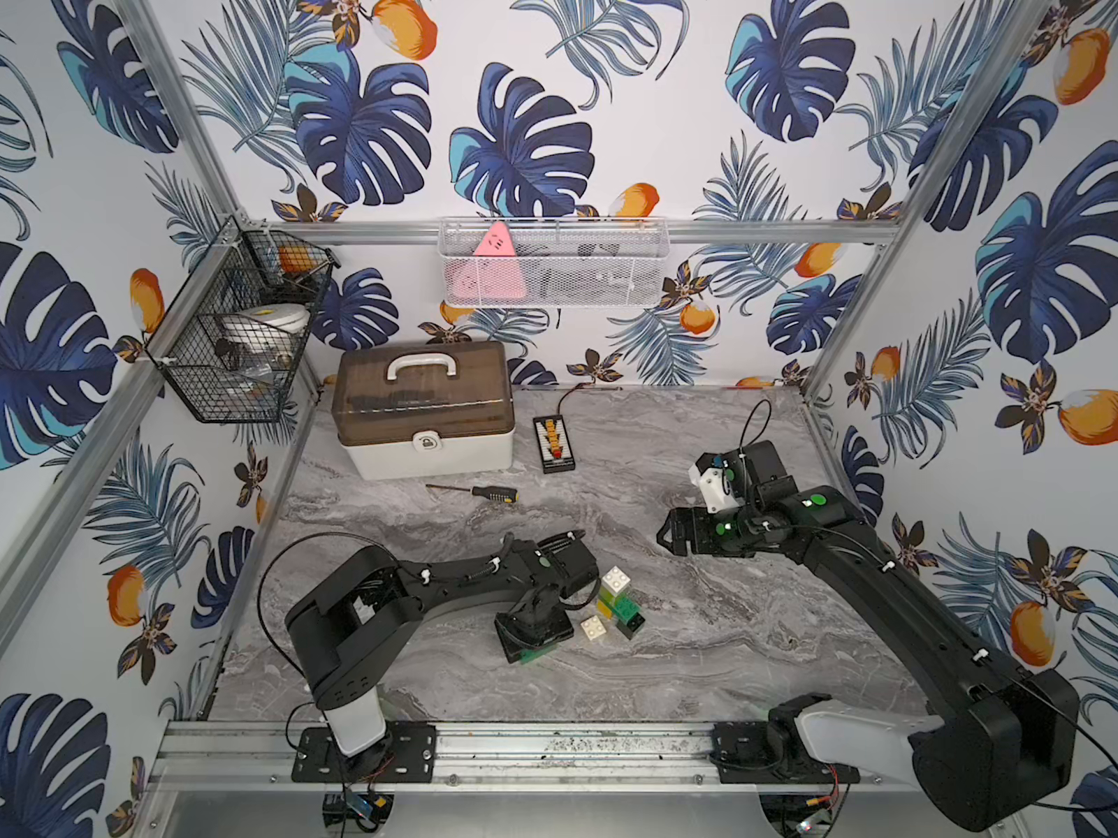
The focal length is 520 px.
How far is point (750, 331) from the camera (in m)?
1.137
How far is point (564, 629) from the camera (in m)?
0.773
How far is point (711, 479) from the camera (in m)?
0.753
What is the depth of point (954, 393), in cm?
83.5
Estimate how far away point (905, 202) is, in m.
0.914
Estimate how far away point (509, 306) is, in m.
1.112
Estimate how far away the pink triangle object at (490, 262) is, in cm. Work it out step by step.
Endpoints: (490, 227), (490, 297)
Physical size: about 11.8 cm
Apparent size = 297 - 227 = 70 px
Distance = focal length * physical size / apparent size = 520 * 11.8 / 70 = 87.7 cm
